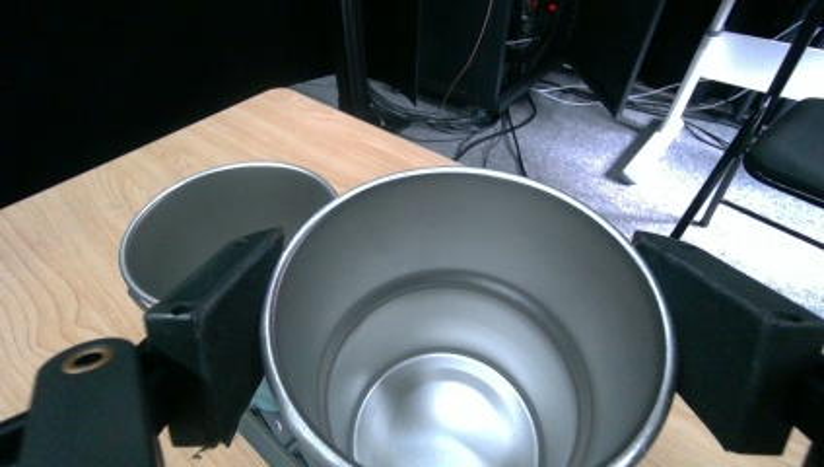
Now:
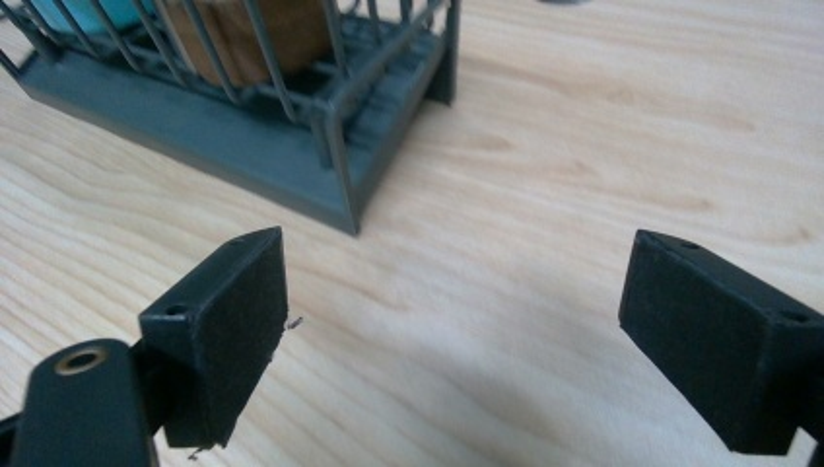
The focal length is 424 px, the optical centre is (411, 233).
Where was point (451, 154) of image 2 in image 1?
out of view
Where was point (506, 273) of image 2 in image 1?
out of view
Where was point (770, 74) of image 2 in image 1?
out of view
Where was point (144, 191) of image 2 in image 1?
out of view
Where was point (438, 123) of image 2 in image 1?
out of view
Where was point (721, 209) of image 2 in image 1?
out of view
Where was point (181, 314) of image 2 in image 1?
on the gripper
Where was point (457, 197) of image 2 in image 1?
out of view
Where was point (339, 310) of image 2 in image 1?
out of view
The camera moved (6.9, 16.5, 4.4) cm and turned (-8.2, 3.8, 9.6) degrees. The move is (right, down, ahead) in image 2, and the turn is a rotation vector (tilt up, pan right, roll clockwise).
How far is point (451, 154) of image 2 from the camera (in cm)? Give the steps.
Match in image 1: out of view, so can't triangulate
Depth ≈ 19.4 cm
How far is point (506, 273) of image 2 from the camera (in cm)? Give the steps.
Match in image 1: out of view, so can't triangulate
Depth ≈ 15.6 cm
